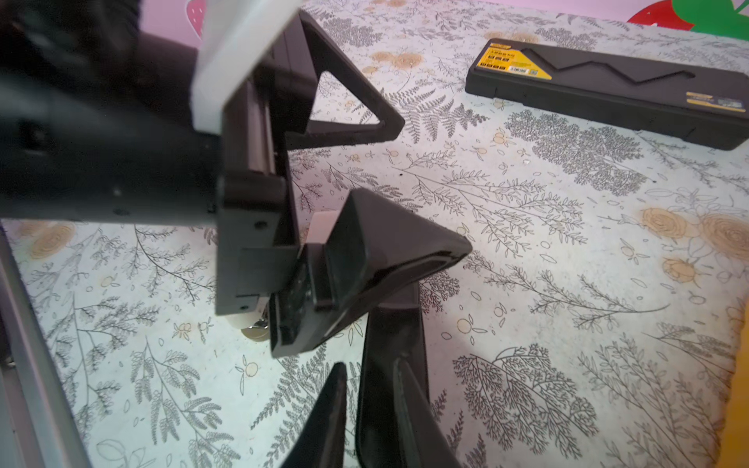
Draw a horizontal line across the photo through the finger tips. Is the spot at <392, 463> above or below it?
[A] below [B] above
A
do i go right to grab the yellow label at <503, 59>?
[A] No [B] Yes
B
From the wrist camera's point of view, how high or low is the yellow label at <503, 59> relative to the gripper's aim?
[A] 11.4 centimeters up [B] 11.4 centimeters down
A
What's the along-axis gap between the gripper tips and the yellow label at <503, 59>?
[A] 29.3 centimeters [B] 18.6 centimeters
A
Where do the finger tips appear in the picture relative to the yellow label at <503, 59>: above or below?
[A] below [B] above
A
